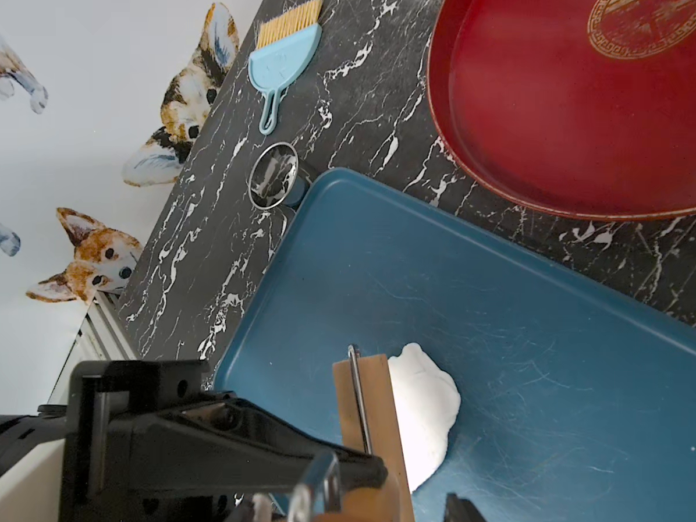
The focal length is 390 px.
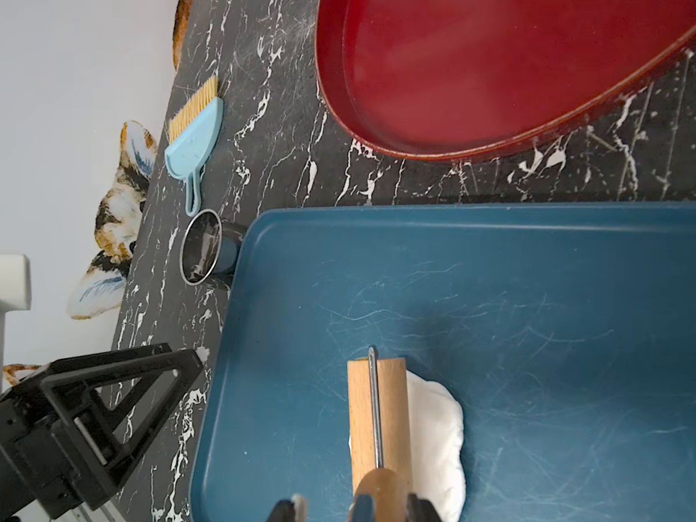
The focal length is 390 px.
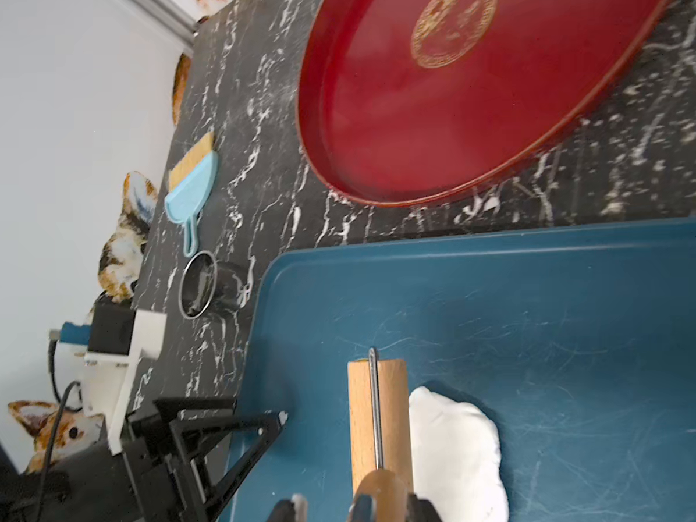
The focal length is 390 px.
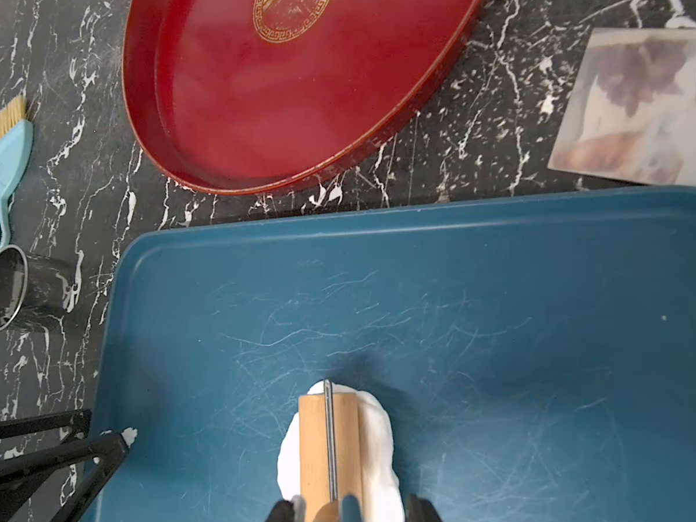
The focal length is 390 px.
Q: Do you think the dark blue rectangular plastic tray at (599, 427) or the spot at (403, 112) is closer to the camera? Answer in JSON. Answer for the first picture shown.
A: {"estimate": "dark blue rectangular plastic tray at (599, 427)"}
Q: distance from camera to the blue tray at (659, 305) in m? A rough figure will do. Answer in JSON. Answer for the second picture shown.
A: {"estimate_m": 0.17}
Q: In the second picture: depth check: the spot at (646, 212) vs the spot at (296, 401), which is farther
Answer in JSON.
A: {"estimate": "spot at (296, 401)"}
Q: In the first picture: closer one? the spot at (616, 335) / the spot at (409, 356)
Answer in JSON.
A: {"estimate": "spot at (616, 335)"}
